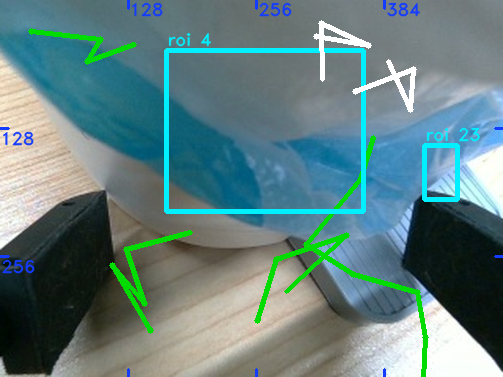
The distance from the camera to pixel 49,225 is 0.067m.
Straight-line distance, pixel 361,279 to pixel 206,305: 0.046m.
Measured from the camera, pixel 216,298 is 0.098m away.
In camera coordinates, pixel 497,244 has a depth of 0.068m.
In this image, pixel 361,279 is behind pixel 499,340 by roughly 0.035m.
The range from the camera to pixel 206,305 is 0.096m.
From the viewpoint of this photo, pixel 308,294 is 0.104m away.
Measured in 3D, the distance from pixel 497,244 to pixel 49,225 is 0.088m.
